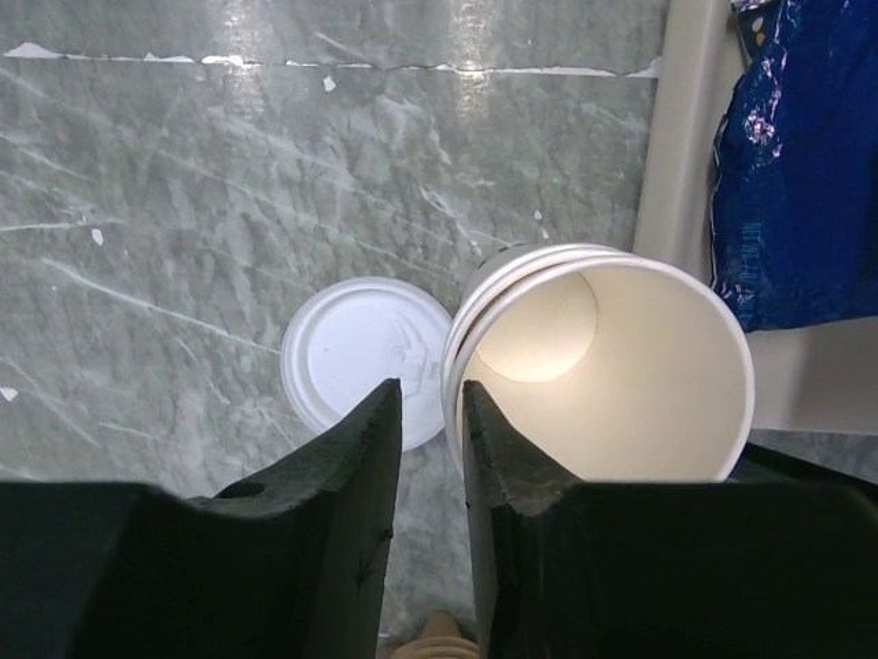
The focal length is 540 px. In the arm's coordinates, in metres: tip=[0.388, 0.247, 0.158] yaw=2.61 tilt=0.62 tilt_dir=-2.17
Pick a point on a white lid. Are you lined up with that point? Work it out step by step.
White lid: at (366, 330)
Going straight down, the gripper lands at: (429, 295)
Gap right in the picture ≈ -0.032 m
Gap up in the picture ≈ -0.017 m
Picture right, in the arm's axes = (cos(yaw), sin(yaw)) = (cos(2.61), sin(2.61)) = (-0.862, 0.507)
Picture up, in the arm's axes = (-sin(yaw), cos(yaw)) = (-0.507, -0.862)
Move = gap right * picture right + gap up * picture up = -0.032 * (-0.862, 0.507) + (-0.017) * (-0.507, -0.862) = (0.036, -0.002) m
Goal = tip + move = (0.388, 0.247) + (0.036, -0.002) = (0.424, 0.245) m
Distance to move = sqrt(0.036^2 + (-0.002)^2) = 0.036 m
Lined up (within 0.02 m)? 0.036 >= 0.02, so no
